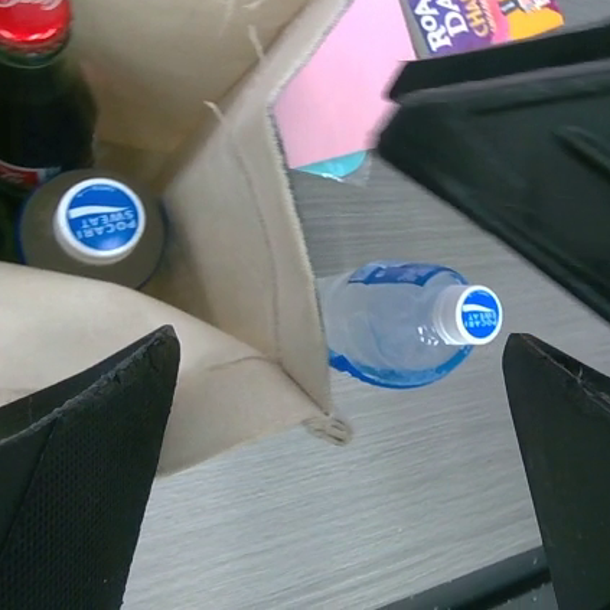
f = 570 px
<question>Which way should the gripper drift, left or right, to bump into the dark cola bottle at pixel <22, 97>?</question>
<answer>left</answer>
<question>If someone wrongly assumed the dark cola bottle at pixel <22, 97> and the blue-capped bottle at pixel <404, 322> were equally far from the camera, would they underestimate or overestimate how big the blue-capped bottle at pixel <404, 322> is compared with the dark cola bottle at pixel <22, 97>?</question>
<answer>underestimate</answer>
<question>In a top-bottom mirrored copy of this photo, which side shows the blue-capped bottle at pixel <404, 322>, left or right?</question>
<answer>right</answer>
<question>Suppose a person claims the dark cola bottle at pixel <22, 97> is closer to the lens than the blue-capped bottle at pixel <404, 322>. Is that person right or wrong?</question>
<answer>right</answer>
